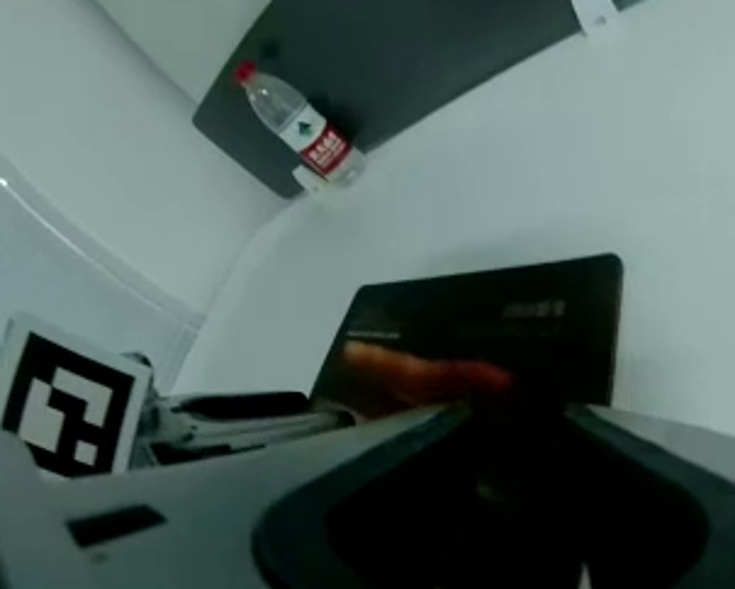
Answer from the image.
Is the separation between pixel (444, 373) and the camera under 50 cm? yes
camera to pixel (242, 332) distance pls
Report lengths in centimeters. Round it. 58 cm
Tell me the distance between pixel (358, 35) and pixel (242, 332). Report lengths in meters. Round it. 0.44 m
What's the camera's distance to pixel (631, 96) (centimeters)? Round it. 19 cm
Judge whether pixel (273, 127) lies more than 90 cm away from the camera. no
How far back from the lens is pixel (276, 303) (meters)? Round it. 0.52 m
